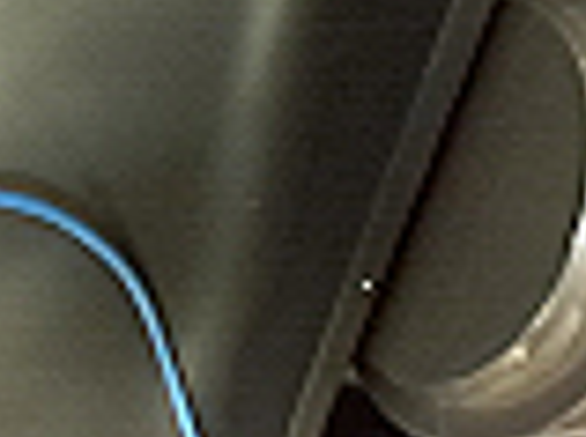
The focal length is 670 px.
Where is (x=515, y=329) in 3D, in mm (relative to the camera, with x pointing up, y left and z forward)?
(-23, -45, 142)

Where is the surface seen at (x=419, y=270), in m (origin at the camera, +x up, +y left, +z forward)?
(-0.013, -0.031, 0.173)

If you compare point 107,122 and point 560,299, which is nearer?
point 560,299

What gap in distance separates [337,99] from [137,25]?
55 mm

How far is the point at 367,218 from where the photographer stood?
0.170 m

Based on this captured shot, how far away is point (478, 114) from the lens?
164 mm

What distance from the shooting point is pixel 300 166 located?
18.1 cm

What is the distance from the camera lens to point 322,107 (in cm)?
17.7

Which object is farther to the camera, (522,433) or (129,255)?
(129,255)

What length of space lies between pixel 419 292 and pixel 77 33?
108mm

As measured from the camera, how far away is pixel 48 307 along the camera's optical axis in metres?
0.177

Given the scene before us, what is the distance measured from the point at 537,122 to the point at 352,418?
0.124 meters

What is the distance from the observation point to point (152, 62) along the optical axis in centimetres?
17.3

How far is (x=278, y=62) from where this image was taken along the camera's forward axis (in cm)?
18.0

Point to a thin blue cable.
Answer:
(63, 225)

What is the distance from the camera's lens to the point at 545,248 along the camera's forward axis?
0.140m

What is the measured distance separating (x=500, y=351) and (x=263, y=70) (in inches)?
3.64

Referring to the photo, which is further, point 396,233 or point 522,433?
point 396,233
